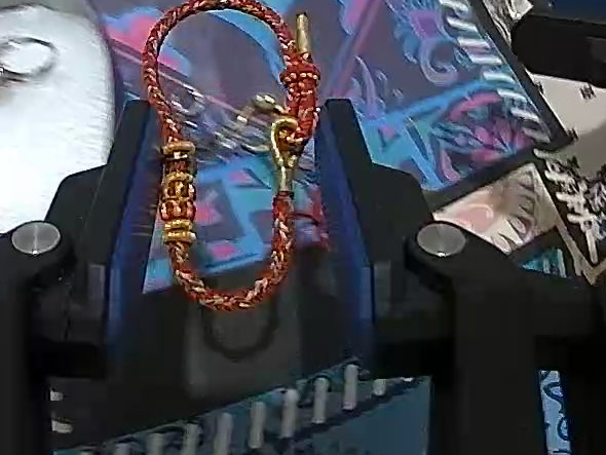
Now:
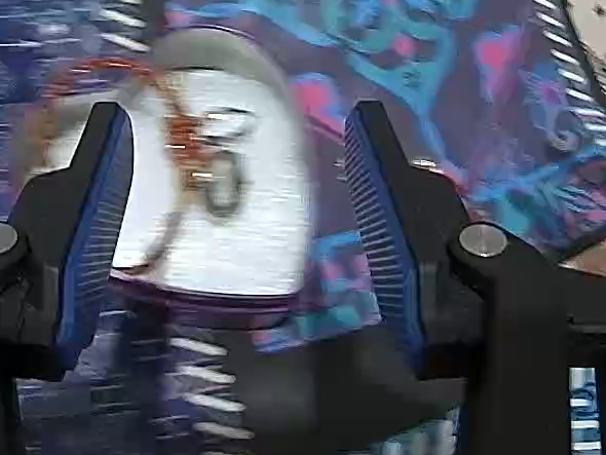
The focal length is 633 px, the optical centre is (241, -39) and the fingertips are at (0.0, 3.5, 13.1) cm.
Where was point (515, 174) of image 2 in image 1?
[381, 111]
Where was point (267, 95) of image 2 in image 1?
[73, 26]
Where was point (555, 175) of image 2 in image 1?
[430, 111]
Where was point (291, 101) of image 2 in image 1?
[97, 31]
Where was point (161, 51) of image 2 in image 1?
out of view
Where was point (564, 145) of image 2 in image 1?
[442, 79]
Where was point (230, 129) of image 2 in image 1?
[29, 62]
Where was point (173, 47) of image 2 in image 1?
out of view
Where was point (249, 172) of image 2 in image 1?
[49, 107]
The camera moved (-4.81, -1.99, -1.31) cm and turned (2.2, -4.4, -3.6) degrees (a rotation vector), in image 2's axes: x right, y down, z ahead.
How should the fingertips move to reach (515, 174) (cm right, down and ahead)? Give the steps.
In image 1: (381, 111)
Lens distortion: too large to triangulate
Depth ≈ 23.5 cm
Right of the camera ≈ 11.4 cm
Down from the camera ≈ 8.9 cm
Offset = (right, down, depth) − fingertips = (11.4, 8.9, 23.5) − (0.0, 3.5, 13.1) = (11.4, 5.4, 10.4) cm
Between the fingers? no
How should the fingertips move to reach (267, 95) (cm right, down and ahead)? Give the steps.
In image 1: (73, 26)
Lens distortion: small
With the camera's turn undone = (73, 26) rotated by (-2.2, 4.4, 3.6) degrees = (119, 40)
Shift in x = 119 − 267 = -148 px
Pixels from centre = 119 − 241 = -122 px
Depth = (focal length × move right − pixels from centre × move ahead) ÷ shift = (633 × (-4.81) − (-122) × (-1.31)) ÷ (-148) = (-3044.73 − 159.82) ÷ (-148) = -3204.55 ÷ (-148) = 21.7 cm
Right of the camera = (x − centre x) × depth ÷ focal length = (267 − 241) × 21.7 ÷ 633 = 0.9 cm
Down from the camera = (y − centre y) × depth ÷ focal length = (95 − (-39)) × 21.7 ÷ 633 = 4.6 cm
Offset = (right, down, depth) − fingertips = (0.9, 4.6, 21.7) − (0.0, 3.5, 13.1) = (0.9, 1.1, 8.6) cm
Between the fingers? no
